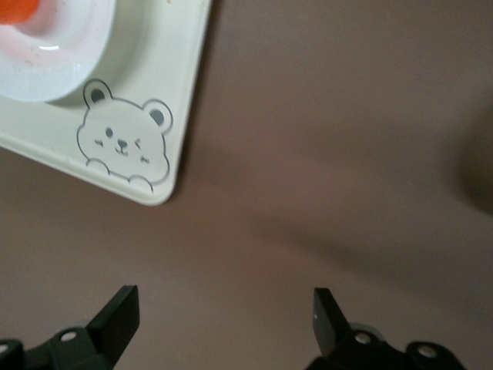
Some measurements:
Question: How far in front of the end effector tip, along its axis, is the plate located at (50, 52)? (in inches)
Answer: 6.2 inches

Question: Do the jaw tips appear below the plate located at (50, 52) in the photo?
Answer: yes

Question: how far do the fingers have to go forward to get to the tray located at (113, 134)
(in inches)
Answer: 6.7 inches

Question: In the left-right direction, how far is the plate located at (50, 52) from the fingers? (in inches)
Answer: left by 7.4 inches

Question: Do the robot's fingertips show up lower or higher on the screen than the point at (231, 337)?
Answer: higher

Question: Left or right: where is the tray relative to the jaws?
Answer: left

